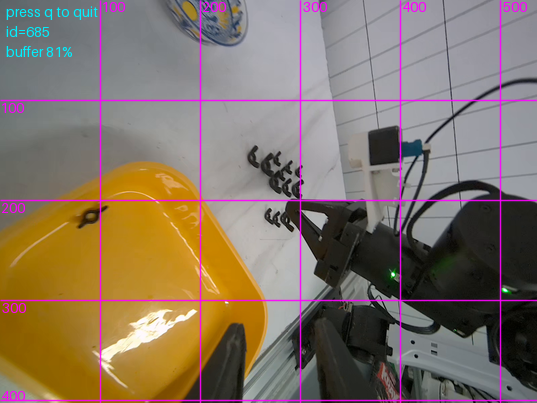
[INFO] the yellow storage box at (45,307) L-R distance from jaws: left: 18.8 centimetres
